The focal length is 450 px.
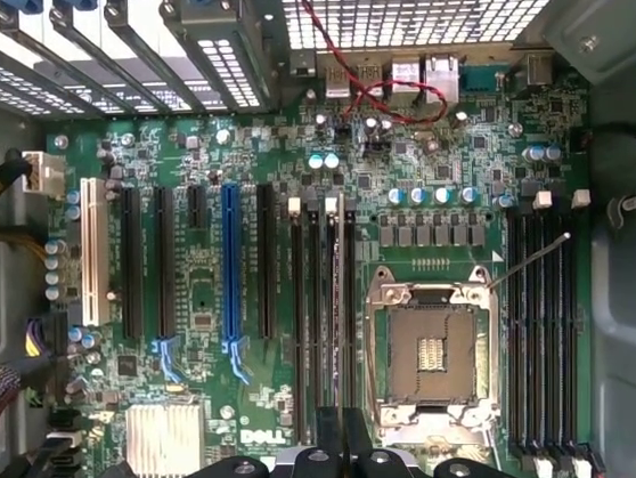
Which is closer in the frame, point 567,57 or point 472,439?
point 567,57

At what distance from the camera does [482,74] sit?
0.841 feet

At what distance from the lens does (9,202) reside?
251mm

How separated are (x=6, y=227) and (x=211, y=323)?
125 mm

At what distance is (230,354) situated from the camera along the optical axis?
255mm

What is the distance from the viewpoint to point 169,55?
7.47 inches

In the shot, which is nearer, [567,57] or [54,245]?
[567,57]

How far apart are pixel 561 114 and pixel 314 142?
0.473ft

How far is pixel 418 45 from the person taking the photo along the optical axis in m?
0.230

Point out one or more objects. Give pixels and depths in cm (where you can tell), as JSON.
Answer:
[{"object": "finned heat sink", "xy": [164, 440], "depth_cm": 25.8}, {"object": "CPU socket", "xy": [432, 355], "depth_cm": 26.3}, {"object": "looping red wire", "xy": [404, 83]}]

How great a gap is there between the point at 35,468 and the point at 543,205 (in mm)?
312

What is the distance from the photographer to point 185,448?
259 mm

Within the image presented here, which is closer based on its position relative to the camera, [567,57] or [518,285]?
[567,57]

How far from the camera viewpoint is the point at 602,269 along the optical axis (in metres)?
0.257

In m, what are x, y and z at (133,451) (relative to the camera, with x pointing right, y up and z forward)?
(-0.110, -0.126, 0.258)

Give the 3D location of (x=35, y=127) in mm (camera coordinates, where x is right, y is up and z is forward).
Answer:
(-173, 68, 268)

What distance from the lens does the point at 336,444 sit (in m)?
0.108

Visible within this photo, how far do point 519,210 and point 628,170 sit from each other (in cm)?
5.4
